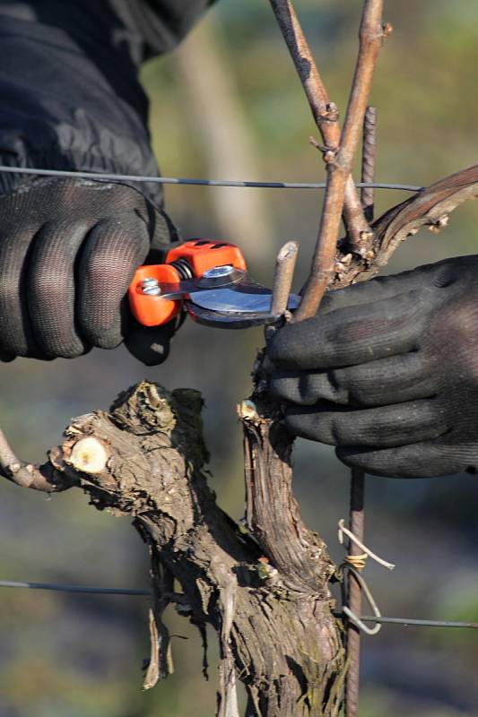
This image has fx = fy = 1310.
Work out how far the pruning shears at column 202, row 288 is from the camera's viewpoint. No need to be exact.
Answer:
~715 mm
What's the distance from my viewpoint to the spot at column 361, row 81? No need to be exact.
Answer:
~630 mm
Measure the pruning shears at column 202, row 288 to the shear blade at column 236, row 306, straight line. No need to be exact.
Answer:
~30 mm
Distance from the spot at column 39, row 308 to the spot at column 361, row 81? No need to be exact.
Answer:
~235 mm
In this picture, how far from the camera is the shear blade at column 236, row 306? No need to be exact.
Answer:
~694 mm
